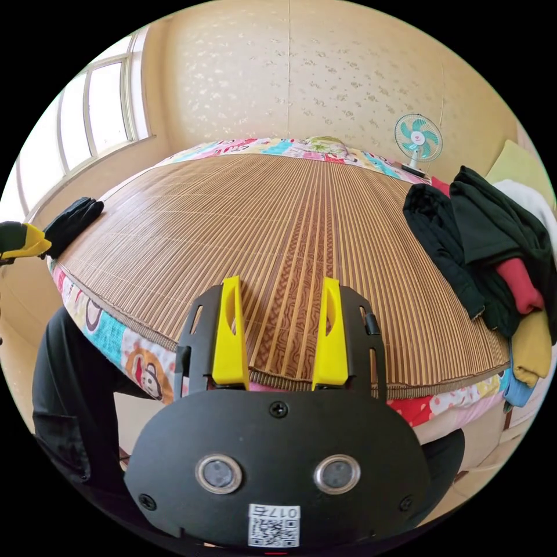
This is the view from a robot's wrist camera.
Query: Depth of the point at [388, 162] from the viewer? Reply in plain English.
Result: From the viewpoint of this photo, the point at [388, 162] is 37.6 in away.
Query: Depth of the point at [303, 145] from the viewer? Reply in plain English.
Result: From the viewpoint of this photo, the point at [303, 145] is 39.2 in away.
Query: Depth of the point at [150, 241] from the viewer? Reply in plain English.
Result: From the viewpoint of this photo, the point at [150, 241] is 9.9 in away.
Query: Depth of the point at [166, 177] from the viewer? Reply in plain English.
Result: From the viewpoint of this photo, the point at [166, 177] is 21.3 in away.
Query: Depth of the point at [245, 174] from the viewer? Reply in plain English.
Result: From the viewpoint of this photo, the point at [245, 174] is 18.7 in away.
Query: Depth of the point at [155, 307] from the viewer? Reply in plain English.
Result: From the viewpoint of this photo, the point at [155, 307] is 6.7 in away.
